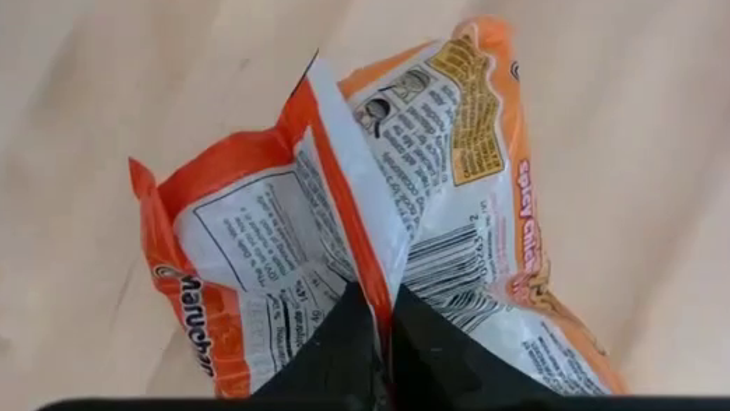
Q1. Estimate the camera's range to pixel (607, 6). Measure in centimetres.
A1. about 21.2 centimetres

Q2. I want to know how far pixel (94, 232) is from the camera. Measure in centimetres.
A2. about 17.5 centimetres

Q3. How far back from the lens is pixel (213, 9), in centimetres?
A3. about 18.4 centimetres

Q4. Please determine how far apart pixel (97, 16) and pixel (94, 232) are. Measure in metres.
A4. about 0.087 metres

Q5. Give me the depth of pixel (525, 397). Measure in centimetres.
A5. about 5.8 centimetres

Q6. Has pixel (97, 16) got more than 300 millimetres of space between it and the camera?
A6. no

